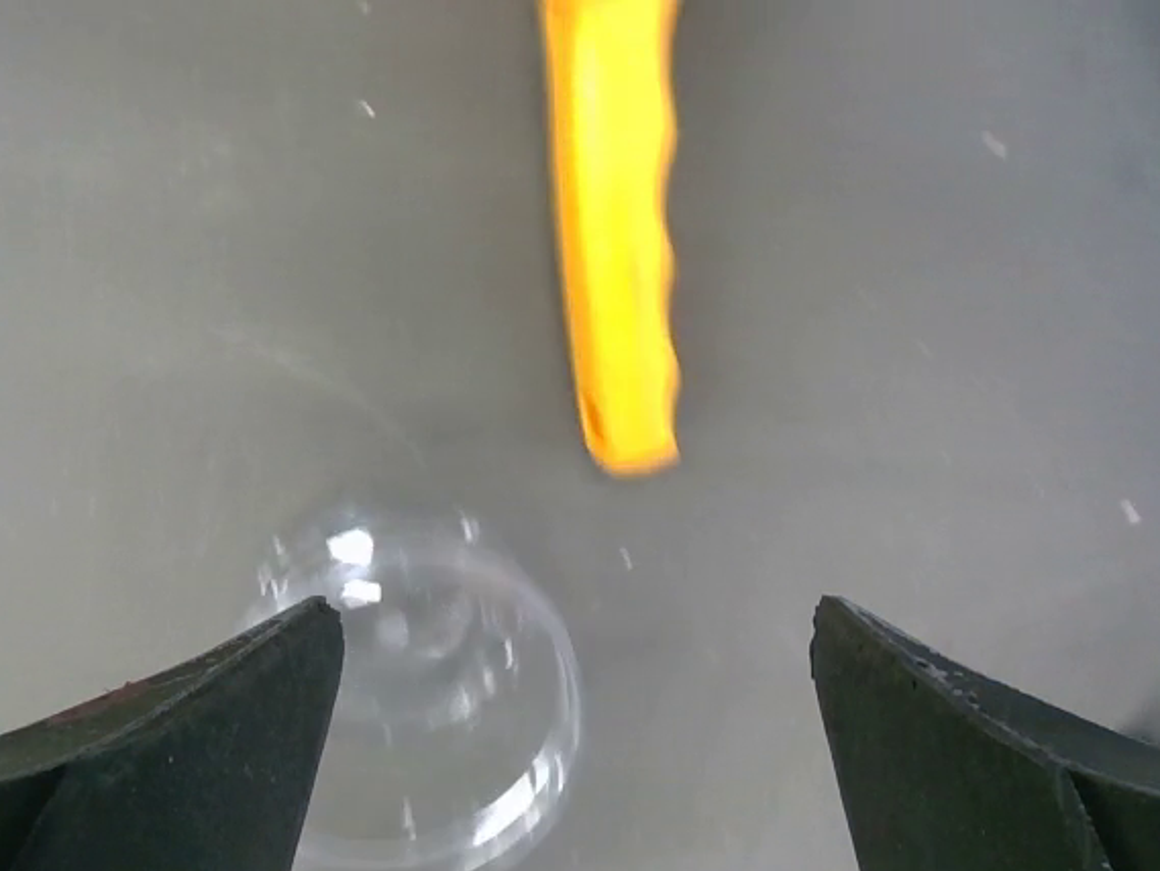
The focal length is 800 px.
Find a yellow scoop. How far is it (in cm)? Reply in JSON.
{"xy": [606, 45], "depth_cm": 16.3}
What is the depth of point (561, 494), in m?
0.231
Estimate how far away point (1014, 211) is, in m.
0.244
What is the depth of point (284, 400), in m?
0.200
